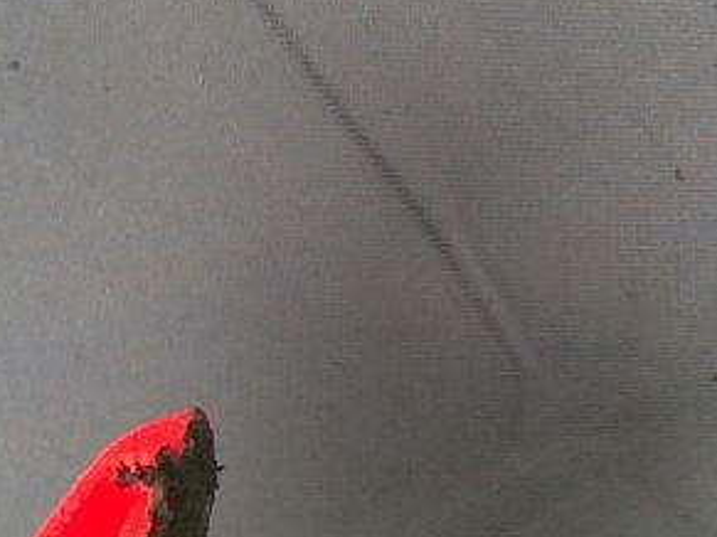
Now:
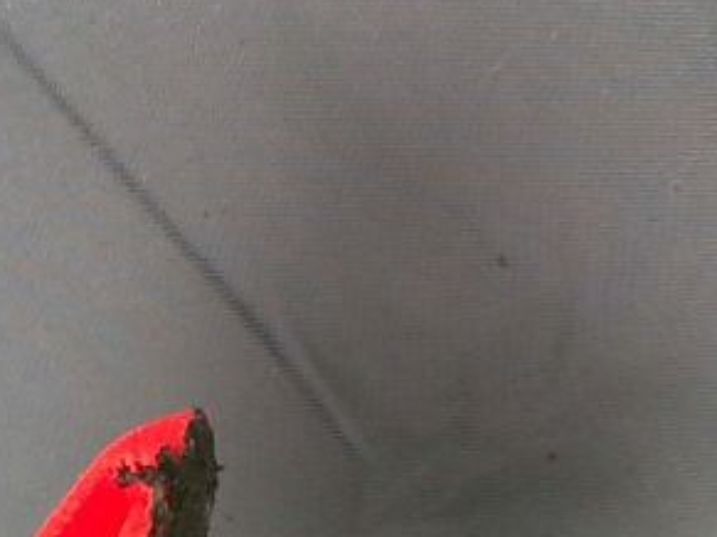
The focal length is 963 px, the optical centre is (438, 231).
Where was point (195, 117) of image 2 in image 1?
[383, 10]
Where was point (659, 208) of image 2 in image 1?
out of view
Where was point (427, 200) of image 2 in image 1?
[608, 107]
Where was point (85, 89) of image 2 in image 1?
out of view
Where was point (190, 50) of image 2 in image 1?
out of view
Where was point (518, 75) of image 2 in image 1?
out of view
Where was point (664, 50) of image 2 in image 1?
out of view
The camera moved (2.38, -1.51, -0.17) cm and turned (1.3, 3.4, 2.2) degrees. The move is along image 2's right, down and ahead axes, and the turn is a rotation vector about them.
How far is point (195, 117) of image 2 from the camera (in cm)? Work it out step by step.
Same point in image 1: (383, 10)
Lens distortion: small
Corrected for the turn = (383, 10) rotated by (-1.3, -3.4, -2.2) degrees = (318, 35)
Disparity in x = 318 - 195 = 123 px
Pixels from centre = 318 - 438 = -120 px
Depth = (focal length * move right - pixels from centre * move ahead) / disparity = (963 * 2.38 - (-120) * (-0.17)) / 123 = (2291.94 - 20.4) / 123 = 2271.54 / 123 = 18.5 cm
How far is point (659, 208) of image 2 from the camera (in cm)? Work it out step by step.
Same point in image 1: out of view, so can't triangulate
Estimated depth: about 20.3 cm
